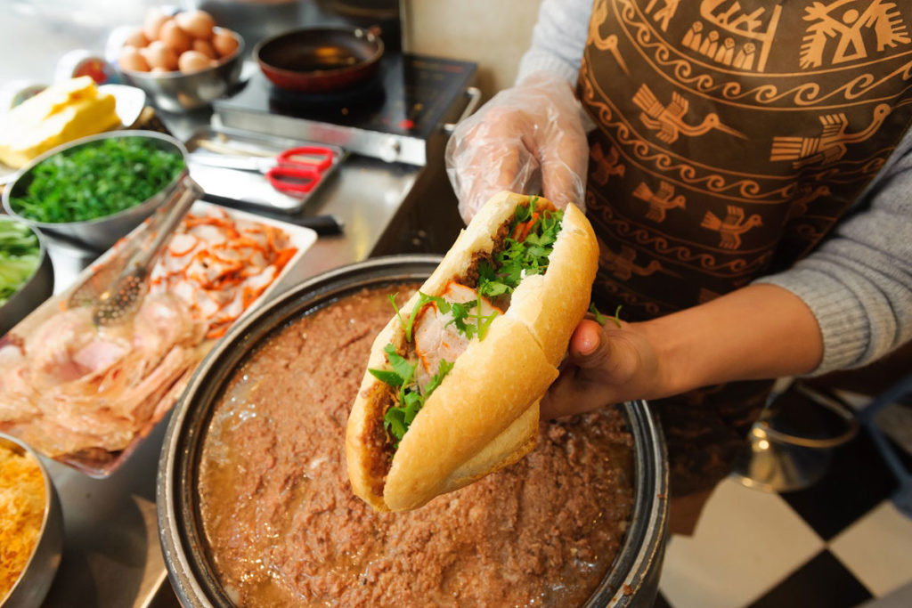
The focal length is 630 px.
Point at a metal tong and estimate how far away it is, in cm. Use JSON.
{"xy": [134, 264], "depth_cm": 70.6}
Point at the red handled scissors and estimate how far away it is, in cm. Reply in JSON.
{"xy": [280, 166], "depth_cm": 86.4}
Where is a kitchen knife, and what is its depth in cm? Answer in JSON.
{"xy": [306, 222], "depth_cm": 79.9}
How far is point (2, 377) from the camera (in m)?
0.585
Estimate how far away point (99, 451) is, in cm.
58.1
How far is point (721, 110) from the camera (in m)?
0.553
